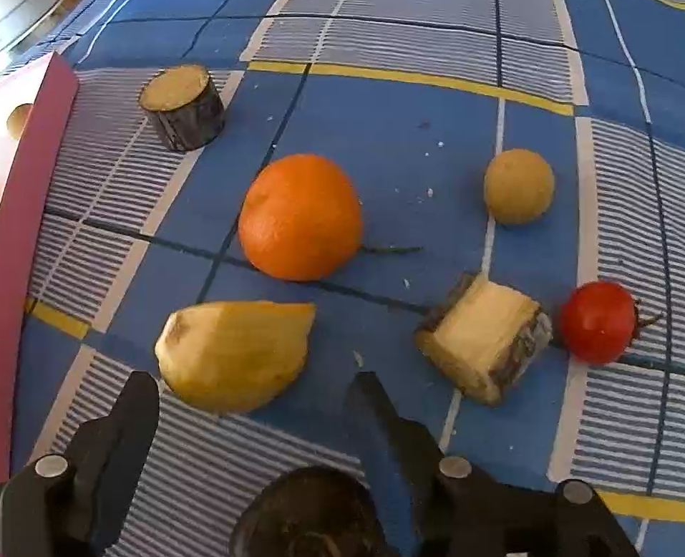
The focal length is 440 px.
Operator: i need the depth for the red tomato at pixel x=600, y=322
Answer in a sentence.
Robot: From where the picture was taken, the red tomato at pixel x=600, y=322 is about 11.5 centimetres away.
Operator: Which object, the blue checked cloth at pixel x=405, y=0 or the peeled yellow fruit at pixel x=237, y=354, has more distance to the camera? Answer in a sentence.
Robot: Of the blue checked cloth at pixel x=405, y=0 and the peeled yellow fruit at pixel x=237, y=354, the one with the larger depth is the blue checked cloth.
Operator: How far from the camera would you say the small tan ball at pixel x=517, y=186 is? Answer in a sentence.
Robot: The camera sees the small tan ball at pixel x=517, y=186 at a depth of 14.1 centimetres.
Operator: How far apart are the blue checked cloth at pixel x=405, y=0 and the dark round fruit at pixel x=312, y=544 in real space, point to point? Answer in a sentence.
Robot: The vector from the blue checked cloth at pixel x=405, y=0 to the dark round fruit at pixel x=312, y=544 has a length of 26.0 centimetres.
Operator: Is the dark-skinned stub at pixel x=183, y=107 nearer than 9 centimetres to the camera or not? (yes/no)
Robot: no
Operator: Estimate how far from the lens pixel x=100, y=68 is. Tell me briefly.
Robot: From the lens, pixel x=100, y=68 is about 22.7 centimetres away.
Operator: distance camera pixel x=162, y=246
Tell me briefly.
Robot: The camera sees pixel x=162, y=246 at a depth of 16.6 centimetres.
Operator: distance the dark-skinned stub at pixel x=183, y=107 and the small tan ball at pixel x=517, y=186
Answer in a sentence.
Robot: Measured point to point, the dark-skinned stub at pixel x=183, y=107 and the small tan ball at pixel x=517, y=186 are 13.5 centimetres apart.
